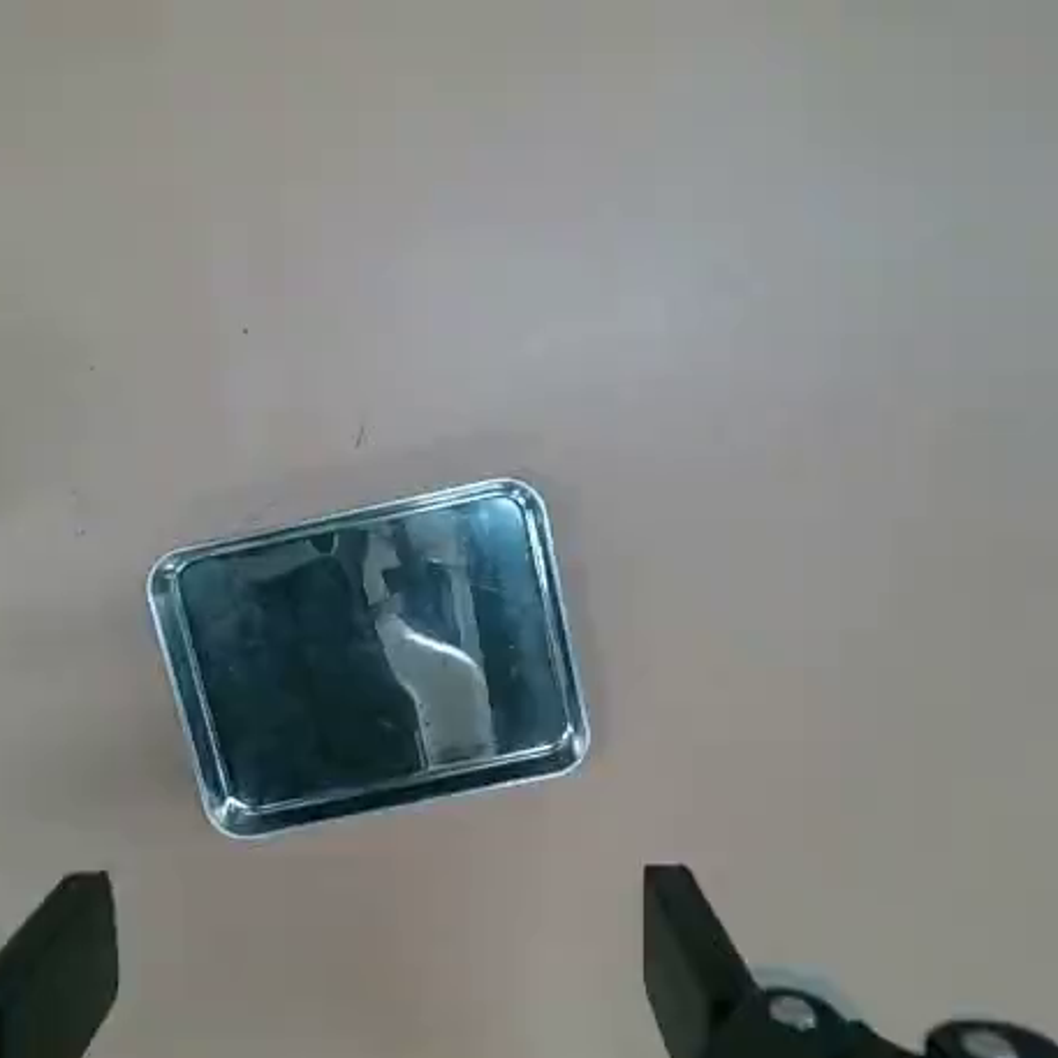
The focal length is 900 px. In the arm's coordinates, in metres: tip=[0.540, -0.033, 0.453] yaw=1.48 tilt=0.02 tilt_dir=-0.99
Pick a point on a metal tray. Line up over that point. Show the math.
Metal tray: at (369, 658)
Where the gripper would land: (433, 558)
Offset right in the picture: about -0.043 m
Offset up in the picture: about -0.067 m
Picture right, in the arm's axes = (cos(yaw), sin(yaw)) = (cos(1.48), sin(1.48)) = (0.091, 0.996)
Picture up, in the arm's axes = (-sin(yaw), cos(yaw)) = (-0.996, 0.091)
Move = offset right * picture right + offset up * picture up = -0.043 * (0.091, 0.996) + (-0.067) * (-0.996, 0.091) = (0.063, -0.049) m
Target = tip + move = (0.540, -0.033) + (0.063, -0.049) = (0.603, -0.082) m
Distance to move = sqrt(0.063^2 + (-0.049)^2) = 0.080 m
Already lined up (within 0.02 m)? 0.080 >= 0.02, so no
